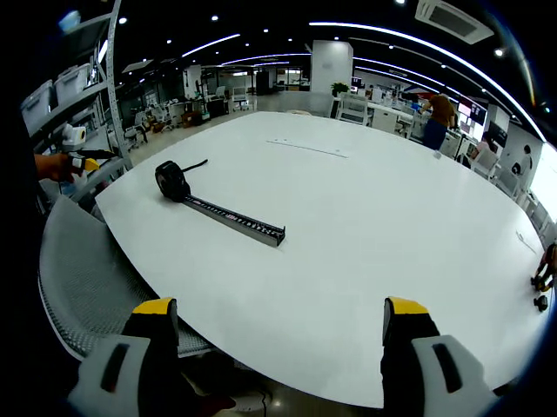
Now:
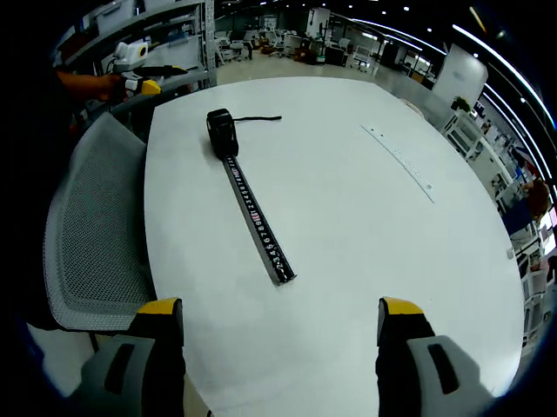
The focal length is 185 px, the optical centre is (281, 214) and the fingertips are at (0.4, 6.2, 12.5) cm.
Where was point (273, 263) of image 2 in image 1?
[264, 232]
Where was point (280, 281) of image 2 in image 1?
[276, 238]
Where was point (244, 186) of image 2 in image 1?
[210, 205]
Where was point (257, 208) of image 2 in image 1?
[228, 211]
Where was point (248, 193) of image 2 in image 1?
[215, 208]
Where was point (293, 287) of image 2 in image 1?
[288, 241]
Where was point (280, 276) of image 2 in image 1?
[275, 236]
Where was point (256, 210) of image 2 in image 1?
[228, 213]
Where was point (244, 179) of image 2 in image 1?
[206, 202]
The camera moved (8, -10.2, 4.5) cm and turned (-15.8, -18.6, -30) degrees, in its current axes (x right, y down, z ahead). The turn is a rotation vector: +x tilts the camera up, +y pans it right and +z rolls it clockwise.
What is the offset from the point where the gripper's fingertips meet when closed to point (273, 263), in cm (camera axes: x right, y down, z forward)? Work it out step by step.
Same point in image 1: (264, 232)
Lens distortion: small
Corrected for the turn = (264, 232) rotated by (15.8, 18.6, 30) degrees = (329, 187)
Shift in y = 187 - 263 = -76 px
Pixels from centre = 187 - 214 = -27 px
Depth = (focal length · move down - pixels from centre · move ahead) / shift = (185 · (-10.2) - (-27) · 4.5) / (-76) = (-1887 - (-121.5)) / (-76) = -1765.5 / (-76) = 23.2 cm
Right of the camera ≈ -1.0 cm
Down from the camera ≈ 6.4 cm
Offset = (right, down, depth) - fingertips = (-1.0, 6.4, 23.2) - (0.4, 6.2, 12.5) = (-1.4, 0.2, 10.7) cm
Between the fingers? no
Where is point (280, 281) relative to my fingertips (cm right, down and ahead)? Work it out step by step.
Same point in image 1: (276, 238)
Lens distortion: small
Corrected for the turn = (276, 238) rotated by (15.8, 18.6, 30) degrees = (337, 199)
Shift in y = 199 - 281 = -82 px
Pixels from centre = 199 - 214 = -15 px
Depth = (focal length · move down - pixels from centre · move ahead) / shift = (185 · (-10.2) - (-15) · 4.5) / (-82) = (-1887 - (-67.5)) / (-82) = -1819.5 / (-82) = 22.2 cm
Right of the camera ≈ -0.1 cm
Down from the camera ≈ 8.4 cm
Offset = (right, down, depth) - fingertips = (-0.1, 8.4, 22.2) - (0.4, 6.2, 12.5) = (-0.5, 2.2, 9.7) cm
Between the fingers? no
